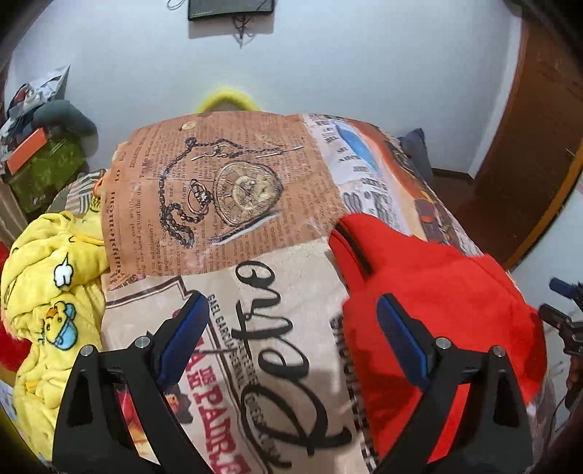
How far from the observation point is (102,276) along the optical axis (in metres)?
0.28

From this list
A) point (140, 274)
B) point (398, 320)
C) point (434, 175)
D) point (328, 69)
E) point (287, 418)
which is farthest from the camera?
point (434, 175)

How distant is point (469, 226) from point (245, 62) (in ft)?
5.75

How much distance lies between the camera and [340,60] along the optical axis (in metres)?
0.91

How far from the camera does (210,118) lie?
423 mm

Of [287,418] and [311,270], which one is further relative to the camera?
[311,270]

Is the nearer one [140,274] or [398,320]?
[398,320]

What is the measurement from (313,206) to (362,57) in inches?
44.79

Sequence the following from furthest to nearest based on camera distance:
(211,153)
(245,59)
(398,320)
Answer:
1. (245,59)
2. (211,153)
3. (398,320)

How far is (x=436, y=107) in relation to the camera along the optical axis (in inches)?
45.02

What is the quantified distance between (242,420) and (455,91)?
195.0 cm

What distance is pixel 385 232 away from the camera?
209 mm

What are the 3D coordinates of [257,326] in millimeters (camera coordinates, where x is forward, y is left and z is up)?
(264, 43, -116)

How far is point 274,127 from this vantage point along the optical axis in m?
0.47

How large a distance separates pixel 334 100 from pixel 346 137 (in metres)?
0.86

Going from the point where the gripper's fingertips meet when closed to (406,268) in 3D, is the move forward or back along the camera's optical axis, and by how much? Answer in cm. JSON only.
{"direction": "forward", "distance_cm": 4.8}

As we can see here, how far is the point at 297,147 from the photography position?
1.470 ft

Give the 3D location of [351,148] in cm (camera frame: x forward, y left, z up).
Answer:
(42.1, -12.2, 17.4)

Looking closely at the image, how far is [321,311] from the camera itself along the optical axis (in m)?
0.24

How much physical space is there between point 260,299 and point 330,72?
1204 millimetres

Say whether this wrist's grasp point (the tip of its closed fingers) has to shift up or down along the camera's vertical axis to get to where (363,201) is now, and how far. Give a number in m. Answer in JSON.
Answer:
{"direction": "up", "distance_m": 0.088}

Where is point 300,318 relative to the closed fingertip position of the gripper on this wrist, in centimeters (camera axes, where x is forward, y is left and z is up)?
(11.2, -1.0, -6.1)

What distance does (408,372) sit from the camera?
0.224 ft

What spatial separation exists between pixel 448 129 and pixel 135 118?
215.7 centimetres

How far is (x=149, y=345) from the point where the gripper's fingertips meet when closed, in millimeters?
85

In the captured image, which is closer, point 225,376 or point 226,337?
point 225,376

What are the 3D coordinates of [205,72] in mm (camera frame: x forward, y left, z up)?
(855, 436, 825)
